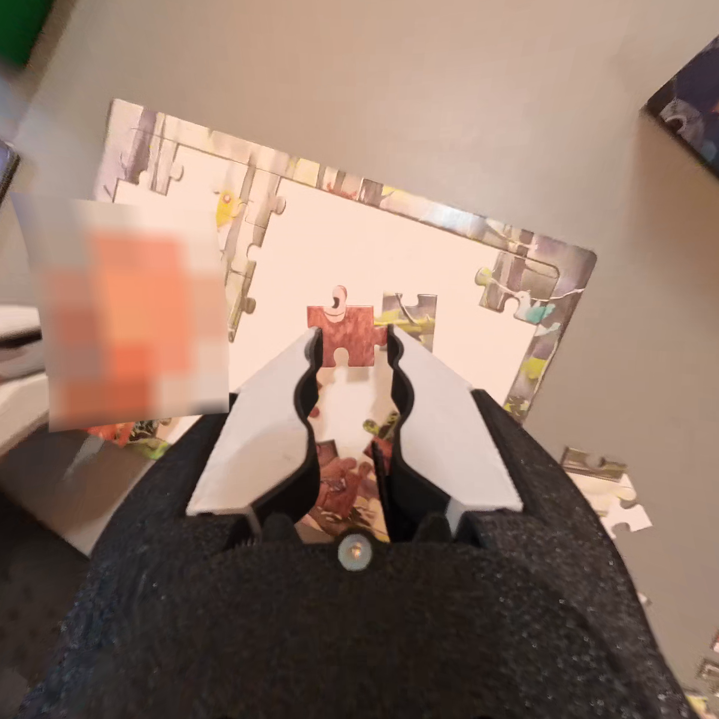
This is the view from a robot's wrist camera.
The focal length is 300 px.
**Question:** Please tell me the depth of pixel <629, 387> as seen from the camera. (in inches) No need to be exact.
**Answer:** Maybe 7 inches.

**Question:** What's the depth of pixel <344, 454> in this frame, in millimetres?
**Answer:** It's roughly 193 millimetres from the lens.

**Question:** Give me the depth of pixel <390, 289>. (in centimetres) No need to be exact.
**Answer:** Estimated at 18 centimetres.

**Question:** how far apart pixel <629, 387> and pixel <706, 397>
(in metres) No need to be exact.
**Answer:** About 0.04 metres.

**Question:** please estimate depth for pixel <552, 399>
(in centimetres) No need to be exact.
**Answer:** Roughly 17 centimetres.

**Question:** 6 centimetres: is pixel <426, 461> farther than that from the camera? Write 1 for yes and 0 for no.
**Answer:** 1

